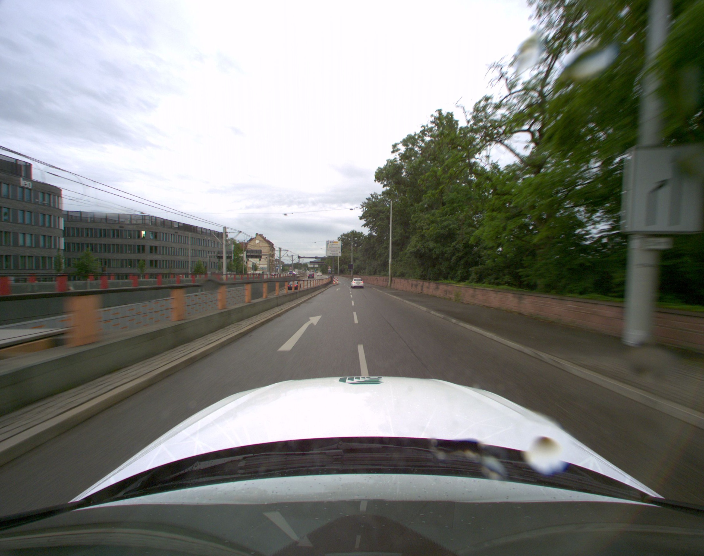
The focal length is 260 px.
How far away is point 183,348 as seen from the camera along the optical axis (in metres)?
5.19

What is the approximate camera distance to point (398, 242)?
1820 inches

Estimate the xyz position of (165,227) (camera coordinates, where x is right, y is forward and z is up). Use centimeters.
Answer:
(-5178, 7132, 1306)

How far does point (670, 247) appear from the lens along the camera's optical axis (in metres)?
6.36

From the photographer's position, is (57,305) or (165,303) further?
(165,303)

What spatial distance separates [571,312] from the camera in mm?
7621

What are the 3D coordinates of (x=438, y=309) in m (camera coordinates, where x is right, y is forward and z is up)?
(3.55, 11.44, -1.40)

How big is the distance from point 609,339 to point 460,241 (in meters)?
13.0

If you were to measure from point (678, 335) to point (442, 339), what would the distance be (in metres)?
4.36

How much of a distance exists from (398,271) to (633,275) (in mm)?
28668

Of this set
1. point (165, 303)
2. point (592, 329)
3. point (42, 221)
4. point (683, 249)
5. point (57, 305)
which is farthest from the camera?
point (42, 221)

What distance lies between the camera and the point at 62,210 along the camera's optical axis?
49.5 meters

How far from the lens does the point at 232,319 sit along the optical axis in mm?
7935

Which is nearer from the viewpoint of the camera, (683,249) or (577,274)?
(683,249)

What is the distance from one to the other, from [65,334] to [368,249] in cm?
6314

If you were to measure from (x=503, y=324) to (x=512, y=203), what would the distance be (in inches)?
186

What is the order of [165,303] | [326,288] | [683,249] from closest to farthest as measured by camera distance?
1. [683,249]
2. [165,303]
3. [326,288]

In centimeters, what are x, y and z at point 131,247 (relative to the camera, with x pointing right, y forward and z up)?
(-5663, 6610, 709)

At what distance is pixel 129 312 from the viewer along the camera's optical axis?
15.1 m

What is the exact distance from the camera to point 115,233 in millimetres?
77384

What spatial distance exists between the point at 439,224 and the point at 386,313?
11.8m

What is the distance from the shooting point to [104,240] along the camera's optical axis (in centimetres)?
6506

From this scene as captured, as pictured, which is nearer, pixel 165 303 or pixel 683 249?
pixel 683 249
